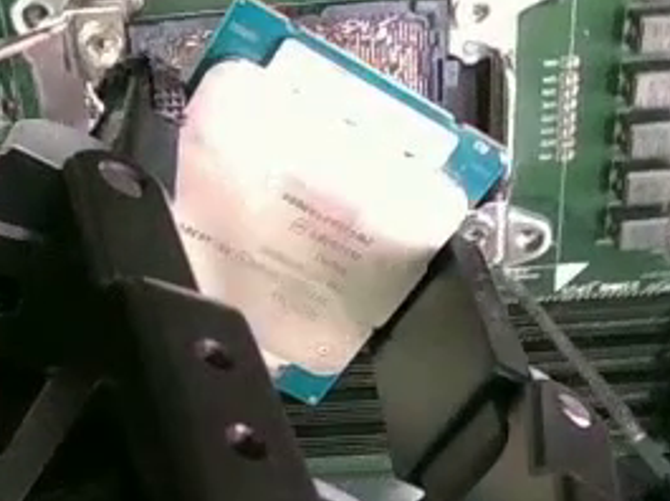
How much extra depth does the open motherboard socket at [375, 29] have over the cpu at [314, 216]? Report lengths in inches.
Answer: 1.6 inches
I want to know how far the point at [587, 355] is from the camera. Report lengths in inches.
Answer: 9.0 inches
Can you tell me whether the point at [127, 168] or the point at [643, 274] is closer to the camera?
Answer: the point at [127, 168]
